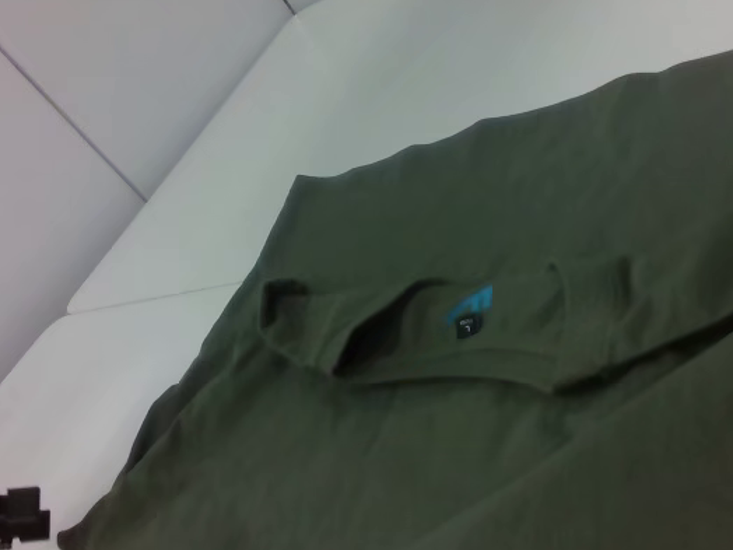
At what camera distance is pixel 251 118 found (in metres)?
1.09

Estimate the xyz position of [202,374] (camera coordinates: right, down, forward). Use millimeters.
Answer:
(-122, 74, 630)

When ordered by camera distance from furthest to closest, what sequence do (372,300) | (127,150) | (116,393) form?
(127,150), (116,393), (372,300)

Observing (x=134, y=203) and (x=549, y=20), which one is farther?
(x=134, y=203)

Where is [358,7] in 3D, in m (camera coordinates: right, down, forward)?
(-0.010, -0.363, 1.155)

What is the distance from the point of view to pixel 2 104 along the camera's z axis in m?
1.03

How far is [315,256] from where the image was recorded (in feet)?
2.18

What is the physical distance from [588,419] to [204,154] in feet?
2.71

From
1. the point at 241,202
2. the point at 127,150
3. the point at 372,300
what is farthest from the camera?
the point at 127,150

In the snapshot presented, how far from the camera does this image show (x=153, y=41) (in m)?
1.17

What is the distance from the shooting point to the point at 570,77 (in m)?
0.64

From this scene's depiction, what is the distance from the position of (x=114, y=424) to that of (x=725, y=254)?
19.23 inches

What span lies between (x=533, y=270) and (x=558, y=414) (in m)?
0.11

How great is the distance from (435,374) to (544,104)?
269 mm

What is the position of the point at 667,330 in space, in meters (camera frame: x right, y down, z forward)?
(0.136, 0.025, 0.386)

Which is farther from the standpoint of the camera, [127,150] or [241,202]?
[127,150]

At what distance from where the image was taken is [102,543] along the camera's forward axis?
20.81 inches

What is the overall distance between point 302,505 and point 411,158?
338 mm

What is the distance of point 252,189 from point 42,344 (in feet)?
0.99

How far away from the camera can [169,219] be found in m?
1.00

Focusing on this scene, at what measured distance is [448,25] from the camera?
0.88m

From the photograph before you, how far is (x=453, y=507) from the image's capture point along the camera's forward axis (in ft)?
1.25

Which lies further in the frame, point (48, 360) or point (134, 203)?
point (134, 203)
